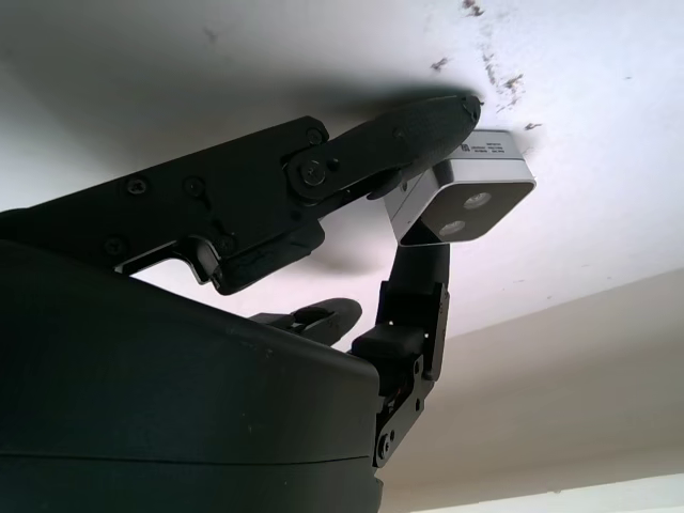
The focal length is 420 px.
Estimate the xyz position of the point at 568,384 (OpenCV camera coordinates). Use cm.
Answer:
(36.0, 21.0, 69.3)

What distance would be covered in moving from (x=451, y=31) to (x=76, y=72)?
86mm

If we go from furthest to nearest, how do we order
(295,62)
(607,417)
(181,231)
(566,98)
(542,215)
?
(607,417) > (542,215) > (566,98) > (295,62) > (181,231)

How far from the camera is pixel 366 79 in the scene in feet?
0.360

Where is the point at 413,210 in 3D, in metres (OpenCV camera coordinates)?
(0.020, -0.015, 0.133)

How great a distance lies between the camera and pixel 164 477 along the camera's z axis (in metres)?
0.055

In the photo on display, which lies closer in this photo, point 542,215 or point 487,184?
point 487,184

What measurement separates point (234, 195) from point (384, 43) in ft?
0.176

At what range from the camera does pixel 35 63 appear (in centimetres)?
8.7

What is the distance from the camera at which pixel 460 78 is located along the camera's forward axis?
0.116 m

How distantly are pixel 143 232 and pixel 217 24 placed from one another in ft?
0.156

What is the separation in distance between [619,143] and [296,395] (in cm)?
17.3

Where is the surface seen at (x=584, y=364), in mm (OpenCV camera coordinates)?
(380, 175, 680)

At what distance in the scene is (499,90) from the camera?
125 mm

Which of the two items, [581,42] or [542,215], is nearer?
[581,42]

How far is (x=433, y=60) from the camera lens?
10.8 cm

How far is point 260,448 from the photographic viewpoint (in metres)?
0.066

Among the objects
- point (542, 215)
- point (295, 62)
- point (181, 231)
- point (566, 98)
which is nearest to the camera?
point (181, 231)

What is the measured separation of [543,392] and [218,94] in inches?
30.05

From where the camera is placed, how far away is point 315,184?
0.085 m

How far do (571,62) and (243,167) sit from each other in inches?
3.91

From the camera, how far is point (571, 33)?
10.8 centimetres

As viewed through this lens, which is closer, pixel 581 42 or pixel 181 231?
pixel 181 231
